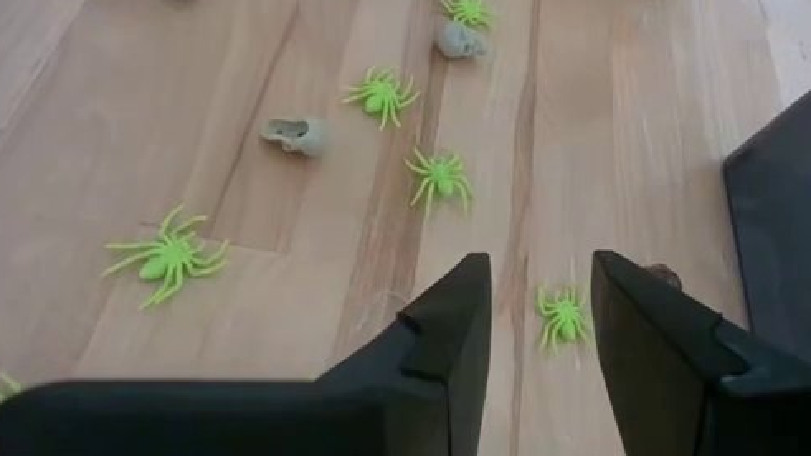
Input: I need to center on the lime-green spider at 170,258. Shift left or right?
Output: Left
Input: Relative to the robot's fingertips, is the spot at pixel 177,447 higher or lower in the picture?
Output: Lower
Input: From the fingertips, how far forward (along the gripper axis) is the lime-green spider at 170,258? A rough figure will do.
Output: 6 cm
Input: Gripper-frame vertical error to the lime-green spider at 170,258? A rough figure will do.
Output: Down by 3 cm
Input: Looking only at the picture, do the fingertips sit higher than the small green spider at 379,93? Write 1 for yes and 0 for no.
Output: 0
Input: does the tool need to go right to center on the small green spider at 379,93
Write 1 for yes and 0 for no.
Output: 0
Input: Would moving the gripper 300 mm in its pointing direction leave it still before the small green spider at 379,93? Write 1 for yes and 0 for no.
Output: 0
